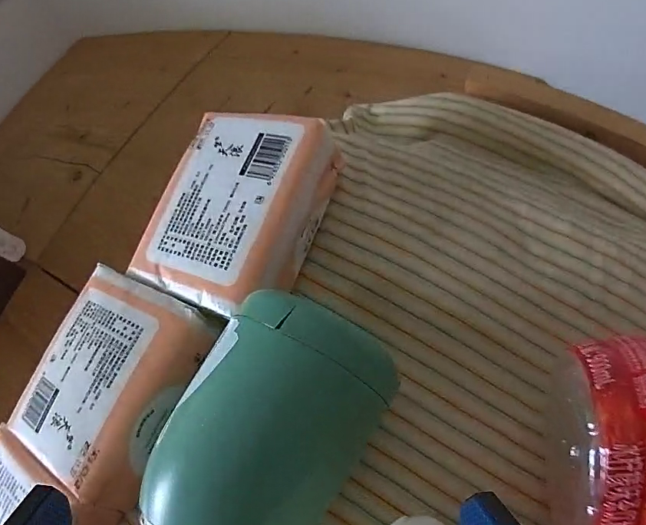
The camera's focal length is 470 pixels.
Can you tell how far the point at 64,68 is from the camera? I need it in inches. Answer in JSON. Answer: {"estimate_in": 49.7}
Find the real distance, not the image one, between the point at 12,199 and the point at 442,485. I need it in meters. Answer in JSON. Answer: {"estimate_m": 1.138}
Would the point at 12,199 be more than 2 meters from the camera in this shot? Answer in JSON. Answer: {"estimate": false}
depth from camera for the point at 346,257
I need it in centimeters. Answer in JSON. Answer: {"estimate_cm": 26.5}
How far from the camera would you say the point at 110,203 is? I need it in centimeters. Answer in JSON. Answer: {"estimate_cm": 83.3}
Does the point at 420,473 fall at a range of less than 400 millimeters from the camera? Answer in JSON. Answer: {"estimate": true}
